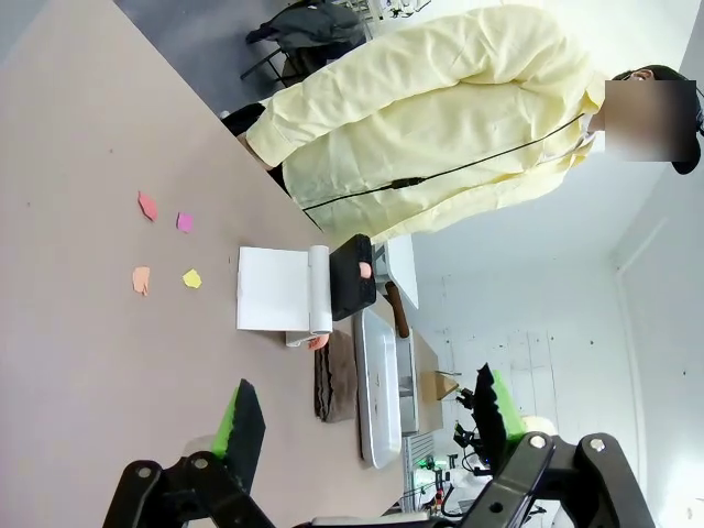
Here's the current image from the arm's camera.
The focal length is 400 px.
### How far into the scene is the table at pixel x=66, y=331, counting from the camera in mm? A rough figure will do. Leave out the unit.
224

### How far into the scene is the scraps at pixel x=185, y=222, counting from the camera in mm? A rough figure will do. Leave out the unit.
370

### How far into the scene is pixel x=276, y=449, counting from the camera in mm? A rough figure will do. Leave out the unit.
473

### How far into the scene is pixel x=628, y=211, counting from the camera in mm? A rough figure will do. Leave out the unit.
3163

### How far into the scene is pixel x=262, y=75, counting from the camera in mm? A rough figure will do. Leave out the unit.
2571

